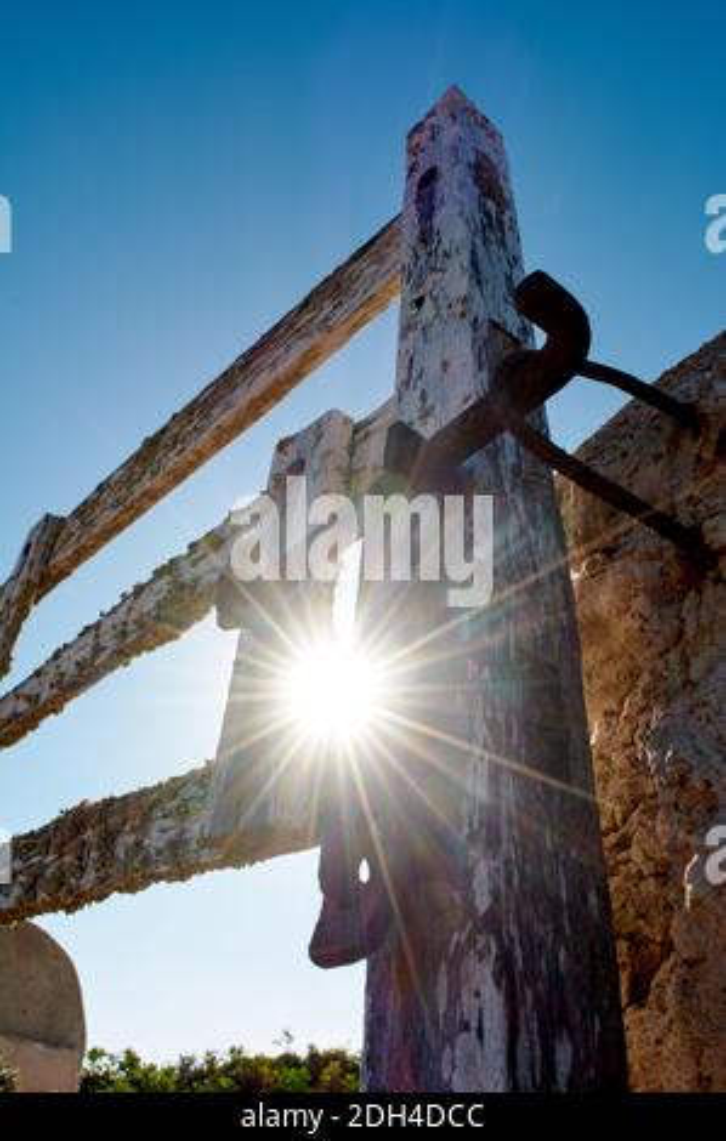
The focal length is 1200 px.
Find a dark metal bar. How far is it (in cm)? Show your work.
Position in the image: (613, 491)
Endpoints: (508, 423), (712, 559)
Size in pixels = sqrt((712 - 508)**2 + (559 - 423)**2) = 245 px
Real size ~ 22.5 cm
Distance = focal length * real size / size in pixels = 1200 * 22.5 / 245 = 110.2 cm
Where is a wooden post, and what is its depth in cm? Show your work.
Position in the image: (503, 702)
Endpoints: (452, 91), (511, 1088)
Size in pixels = sqrt((511 - 452)**2 + (1088 - 91)**2) = 999 px
Real size ~ 83.1 cm
Distance = focal length * real size / size in pixels = 1200 * 83.1 / 999 = 99.8 cm
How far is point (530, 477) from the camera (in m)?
1.214
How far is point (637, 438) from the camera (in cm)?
129.5
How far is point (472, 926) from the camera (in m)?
0.948
